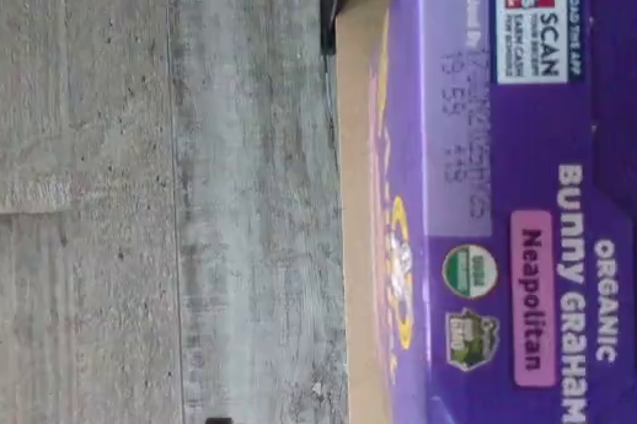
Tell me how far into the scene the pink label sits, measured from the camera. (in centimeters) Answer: ~13.4 cm
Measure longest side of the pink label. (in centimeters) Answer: ~3.1 cm
